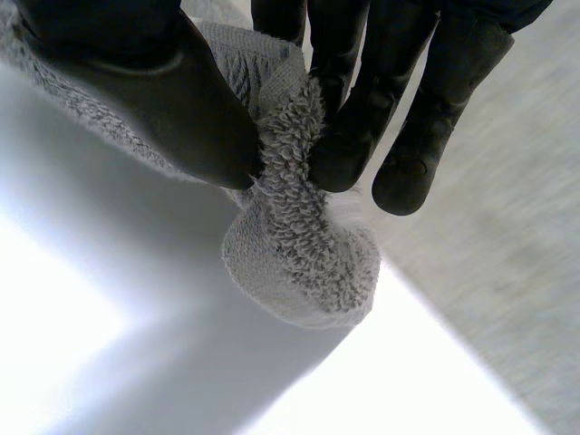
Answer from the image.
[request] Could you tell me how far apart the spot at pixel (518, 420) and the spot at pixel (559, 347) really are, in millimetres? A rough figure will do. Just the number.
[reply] 116
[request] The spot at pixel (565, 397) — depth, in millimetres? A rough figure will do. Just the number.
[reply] 494
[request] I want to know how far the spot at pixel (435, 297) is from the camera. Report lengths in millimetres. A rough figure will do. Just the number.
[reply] 568
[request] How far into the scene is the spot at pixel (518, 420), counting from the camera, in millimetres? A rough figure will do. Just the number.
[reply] 490
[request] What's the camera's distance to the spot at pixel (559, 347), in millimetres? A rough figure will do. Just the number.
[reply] 490
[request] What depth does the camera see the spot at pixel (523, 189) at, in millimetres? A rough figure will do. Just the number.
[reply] 488
